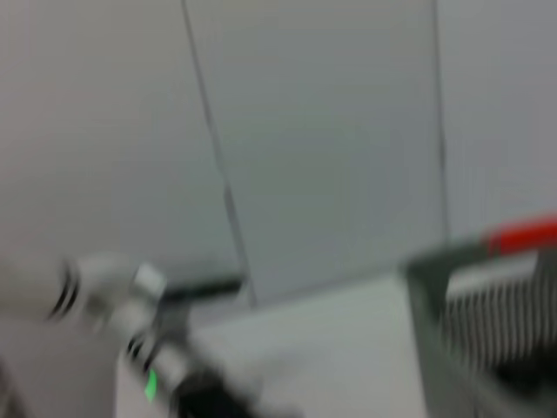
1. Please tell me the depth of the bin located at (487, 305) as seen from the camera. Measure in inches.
About 23.4 inches from the camera.
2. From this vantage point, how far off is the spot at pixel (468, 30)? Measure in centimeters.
Close to 74.7 centimeters.
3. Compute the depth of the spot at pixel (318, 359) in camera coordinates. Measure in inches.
That's 27.4 inches.
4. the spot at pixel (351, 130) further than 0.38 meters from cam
yes
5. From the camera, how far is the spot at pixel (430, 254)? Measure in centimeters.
Roughly 54.3 centimeters.
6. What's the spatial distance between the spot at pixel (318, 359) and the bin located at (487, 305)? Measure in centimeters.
22.7 centimeters
